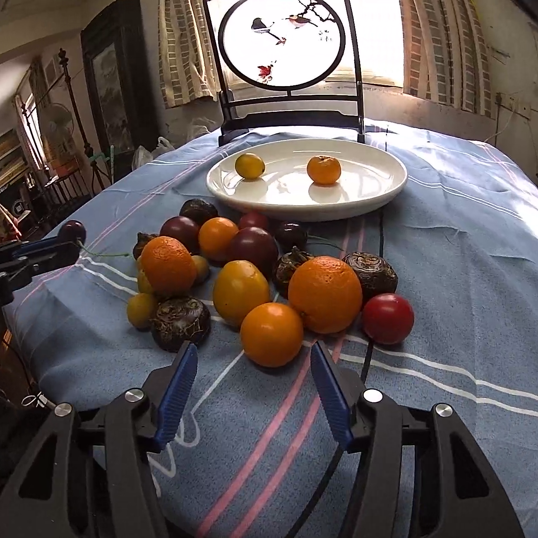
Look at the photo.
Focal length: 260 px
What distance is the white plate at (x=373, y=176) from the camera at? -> 28.9 cm
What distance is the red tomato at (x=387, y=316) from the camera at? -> 12.7 cm
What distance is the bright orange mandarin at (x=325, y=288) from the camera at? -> 13.3 cm
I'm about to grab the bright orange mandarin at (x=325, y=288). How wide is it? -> 3.9 cm
